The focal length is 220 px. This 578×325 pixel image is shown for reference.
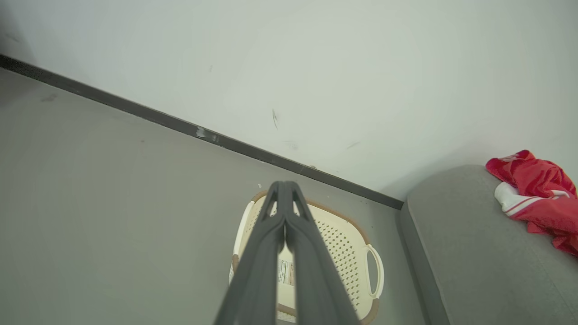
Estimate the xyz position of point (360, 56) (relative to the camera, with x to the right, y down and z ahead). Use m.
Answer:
(0.165, -0.231, 0.511)

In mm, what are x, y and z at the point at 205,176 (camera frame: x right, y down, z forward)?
(-231, 55, 625)

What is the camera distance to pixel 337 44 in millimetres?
499

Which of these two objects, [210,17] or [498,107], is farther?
[498,107]

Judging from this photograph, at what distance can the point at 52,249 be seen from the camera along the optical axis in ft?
1.263

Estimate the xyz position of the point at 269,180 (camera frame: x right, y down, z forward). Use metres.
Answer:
(-0.060, 0.074, 0.707)

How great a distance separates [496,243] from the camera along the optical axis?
458 mm

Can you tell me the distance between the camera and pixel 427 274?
0.587 m

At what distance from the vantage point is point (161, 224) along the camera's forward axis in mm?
493

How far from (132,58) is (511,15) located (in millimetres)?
859

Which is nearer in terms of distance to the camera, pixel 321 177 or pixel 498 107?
pixel 498 107

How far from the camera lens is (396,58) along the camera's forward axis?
1.659 feet

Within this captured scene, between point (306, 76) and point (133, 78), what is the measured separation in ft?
1.534

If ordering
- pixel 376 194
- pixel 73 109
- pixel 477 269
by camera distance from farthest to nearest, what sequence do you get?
pixel 376 194, pixel 73 109, pixel 477 269

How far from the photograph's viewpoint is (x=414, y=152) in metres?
0.681

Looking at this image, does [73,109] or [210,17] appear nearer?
[210,17]

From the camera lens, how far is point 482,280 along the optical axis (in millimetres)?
454

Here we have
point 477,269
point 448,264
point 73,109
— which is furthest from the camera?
point 73,109

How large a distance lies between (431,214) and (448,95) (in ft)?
1.068

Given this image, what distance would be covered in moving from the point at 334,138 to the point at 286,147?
152mm

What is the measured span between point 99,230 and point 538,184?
0.932m

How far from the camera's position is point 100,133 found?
58.3 cm

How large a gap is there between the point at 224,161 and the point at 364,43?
1.609ft
